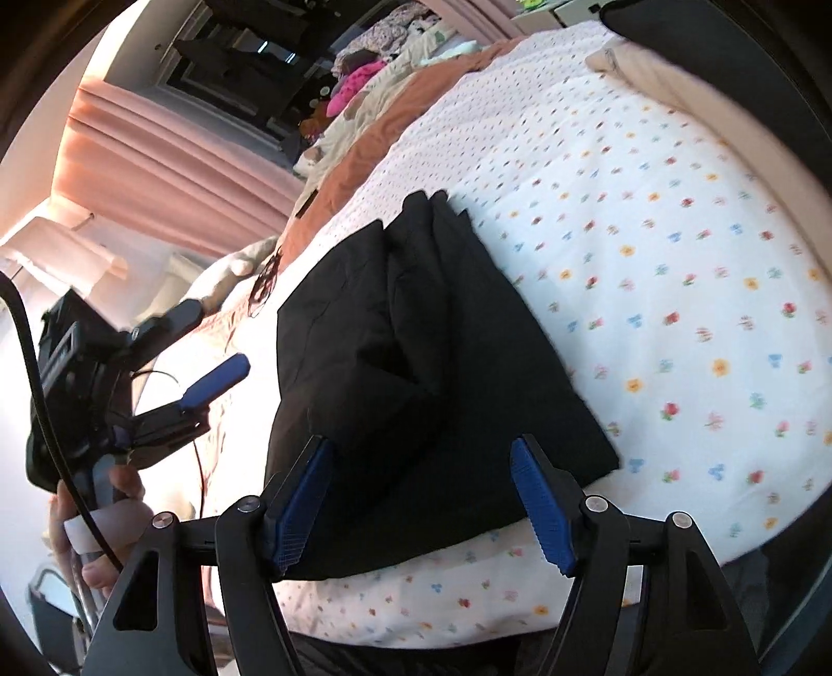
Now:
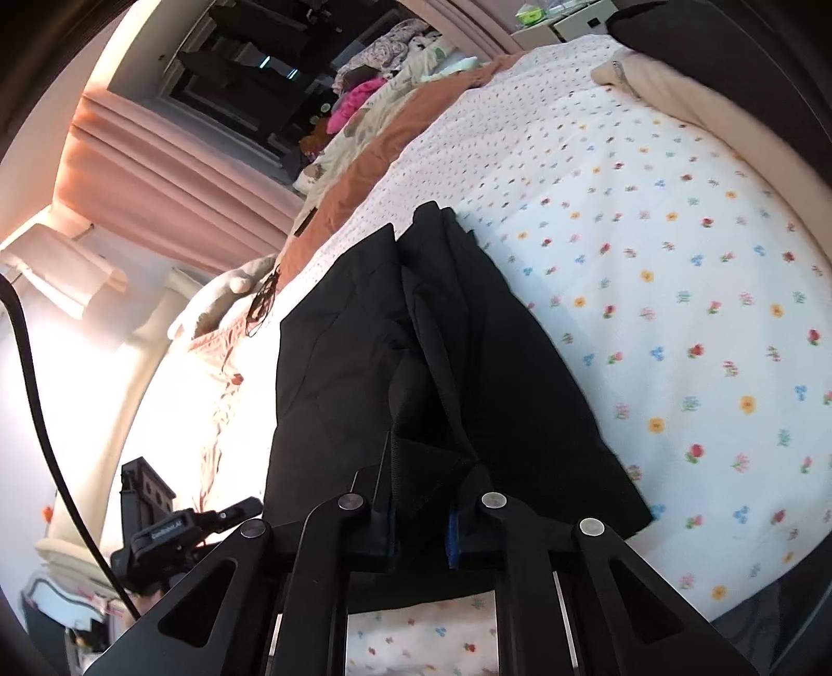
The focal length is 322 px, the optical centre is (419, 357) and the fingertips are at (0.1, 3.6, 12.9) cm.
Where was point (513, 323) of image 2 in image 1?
[496, 300]
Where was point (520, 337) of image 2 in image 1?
[502, 312]
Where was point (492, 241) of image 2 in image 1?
[486, 219]
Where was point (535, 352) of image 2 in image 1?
[516, 325]
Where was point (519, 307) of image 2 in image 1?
[504, 283]
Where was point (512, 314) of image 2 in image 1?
[496, 292]
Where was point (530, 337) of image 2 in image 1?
[511, 312]
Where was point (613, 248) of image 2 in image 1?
[598, 225]
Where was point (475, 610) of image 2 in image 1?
[468, 564]
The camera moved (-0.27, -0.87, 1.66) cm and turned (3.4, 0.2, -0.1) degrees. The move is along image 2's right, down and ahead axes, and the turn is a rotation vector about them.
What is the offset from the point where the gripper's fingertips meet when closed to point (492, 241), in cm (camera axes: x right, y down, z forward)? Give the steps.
In image 1: (486, 219)
Lens distortion: small
Corrected for the turn = (486, 219) rotated by (-3.4, -0.2, 0.1) degrees = (484, 241)
Parallax in x = 484 - 492 = -8 px, too small to triangulate
Estimated depth ≈ 25.6 cm
Right of the camera ≈ 6.2 cm
Down from the camera ≈ -9.9 cm
Offset = (right, down, depth) - fingertips = (6.2, -9.9, 25.6) - (0.1, 3.6, 12.9) = (6.1, -13.5, 12.7) cm
Between the fingers? no
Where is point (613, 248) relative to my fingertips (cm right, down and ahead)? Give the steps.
In image 1: (598, 225)
Lens distortion: too large to triangulate
Estimated depth ≈ 16.0 cm
Right of the camera ≈ 11.7 cm
Down from the camera ≈ -6.6 cm
Offset = (right, down, depth) - fingertips = (11.7, -6.6, 16.0) - (0.1, 3.6, 12.9) = (11.6, -10.2, 3.1) cm
Between the fingers? no
